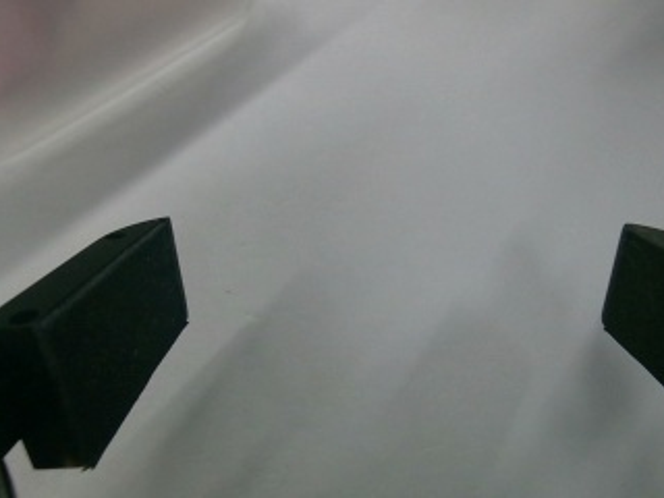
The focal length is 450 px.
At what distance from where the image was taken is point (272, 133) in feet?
0.513

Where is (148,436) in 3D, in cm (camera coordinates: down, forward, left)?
(4.6, 11.4, 4.5)

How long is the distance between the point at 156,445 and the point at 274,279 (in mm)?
51

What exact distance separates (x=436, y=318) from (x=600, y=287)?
0.157 feet

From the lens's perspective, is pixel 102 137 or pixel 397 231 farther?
pixel 102 137

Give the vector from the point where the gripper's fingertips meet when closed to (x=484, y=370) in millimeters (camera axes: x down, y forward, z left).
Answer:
(29, 4, -22)

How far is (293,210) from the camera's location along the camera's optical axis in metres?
0.141

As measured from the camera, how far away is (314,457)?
108 millimetres

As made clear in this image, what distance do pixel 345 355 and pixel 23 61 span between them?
12.9 centimetres

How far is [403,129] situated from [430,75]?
0.094 feet

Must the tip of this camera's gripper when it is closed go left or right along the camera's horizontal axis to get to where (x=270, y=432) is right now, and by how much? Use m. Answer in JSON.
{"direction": "left", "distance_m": 0.033}

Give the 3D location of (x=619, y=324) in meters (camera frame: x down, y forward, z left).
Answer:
(0.015, 0.085, -0.057)

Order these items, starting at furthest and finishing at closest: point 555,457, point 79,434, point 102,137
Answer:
point 102,137
point 555,457
point 79,434

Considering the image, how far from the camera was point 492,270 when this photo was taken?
12.7cm

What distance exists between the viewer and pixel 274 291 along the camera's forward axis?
0.129m

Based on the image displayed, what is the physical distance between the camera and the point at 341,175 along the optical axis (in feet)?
0.479

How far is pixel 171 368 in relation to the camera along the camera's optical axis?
12.1 centimetres

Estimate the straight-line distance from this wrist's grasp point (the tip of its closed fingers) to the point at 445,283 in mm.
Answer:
23

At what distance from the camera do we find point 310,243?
0.444ft

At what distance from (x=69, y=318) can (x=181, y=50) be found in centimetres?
14.3

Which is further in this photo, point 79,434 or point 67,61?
point 67,61

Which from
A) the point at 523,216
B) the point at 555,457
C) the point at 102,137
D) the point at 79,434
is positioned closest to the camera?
the point at 79,434

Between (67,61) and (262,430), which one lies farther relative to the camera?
(67,61)

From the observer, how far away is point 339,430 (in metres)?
0.110

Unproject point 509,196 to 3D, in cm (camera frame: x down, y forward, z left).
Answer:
(-1.7, 13.8, -5.6)

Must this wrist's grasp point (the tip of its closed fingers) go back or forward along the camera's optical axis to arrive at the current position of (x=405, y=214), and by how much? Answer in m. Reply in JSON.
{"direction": "forward", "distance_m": 0.027}
